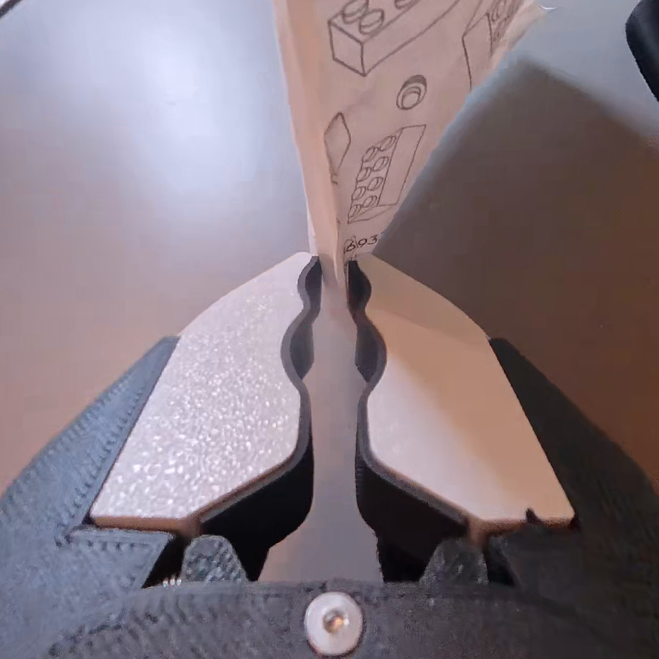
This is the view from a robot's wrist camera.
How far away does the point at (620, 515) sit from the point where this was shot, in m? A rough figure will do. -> roughly 0.07 m
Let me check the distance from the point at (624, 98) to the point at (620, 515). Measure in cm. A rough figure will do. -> roughly 27 cm
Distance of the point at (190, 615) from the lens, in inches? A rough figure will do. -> roughly 2 in
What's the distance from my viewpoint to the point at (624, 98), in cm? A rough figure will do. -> roughly 25 cm
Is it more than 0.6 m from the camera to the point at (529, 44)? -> nope
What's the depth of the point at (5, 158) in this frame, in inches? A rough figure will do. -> roughly 9 in
